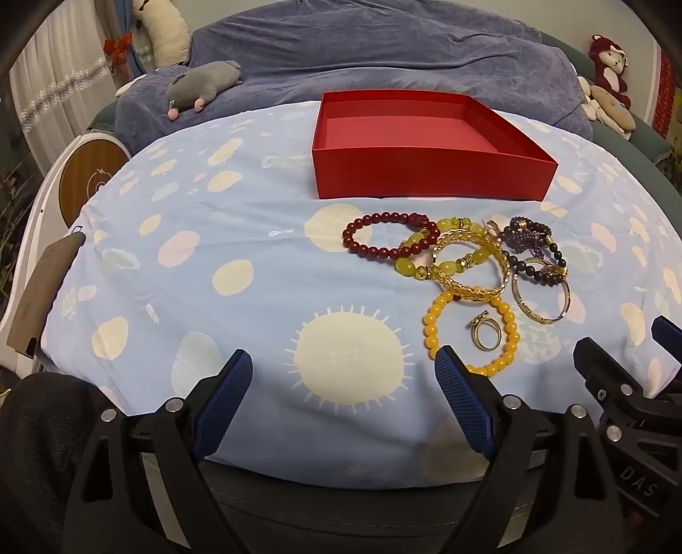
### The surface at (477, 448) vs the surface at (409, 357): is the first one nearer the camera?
Yes

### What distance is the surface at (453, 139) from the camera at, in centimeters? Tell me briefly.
30.1 cm or so.

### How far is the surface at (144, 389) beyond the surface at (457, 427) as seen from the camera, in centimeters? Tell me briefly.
2.0 cm, approximately.

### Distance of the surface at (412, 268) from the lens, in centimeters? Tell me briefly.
Maybe 17.0 cm.

